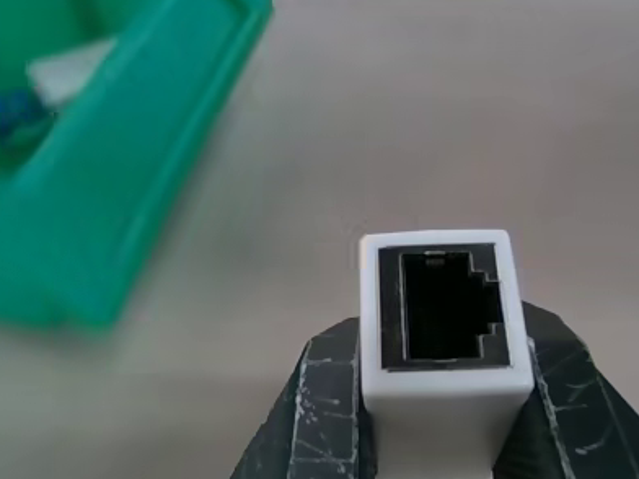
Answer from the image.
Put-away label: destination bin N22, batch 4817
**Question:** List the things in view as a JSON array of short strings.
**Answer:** ["white connector with a socket", "black gripper fingers", "green container", "blurry white item", "blurry blue item", "greyish-beige surface"]

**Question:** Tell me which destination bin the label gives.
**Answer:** Bin N22

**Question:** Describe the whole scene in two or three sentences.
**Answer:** A white connector with a dark, stepped socket opening is held between two scuffed black gripper fingers. Below it is a plain greyish-beige surface. At the upper left is a blurry green container with something white and something blue inside.

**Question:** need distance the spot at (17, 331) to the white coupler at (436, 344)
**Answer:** About 10.8 cm.

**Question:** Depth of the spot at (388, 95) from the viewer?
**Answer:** The depth is 20.0 cm.

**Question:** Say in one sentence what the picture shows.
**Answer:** A black gripper holds a white network-style socket connector above a greyish surface, with a green container off to the left.

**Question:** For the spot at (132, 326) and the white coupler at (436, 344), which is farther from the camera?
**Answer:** The spot at (132, 326) is more distant.

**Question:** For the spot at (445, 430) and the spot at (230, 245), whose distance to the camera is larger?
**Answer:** The spot at (230, 245) is farther.

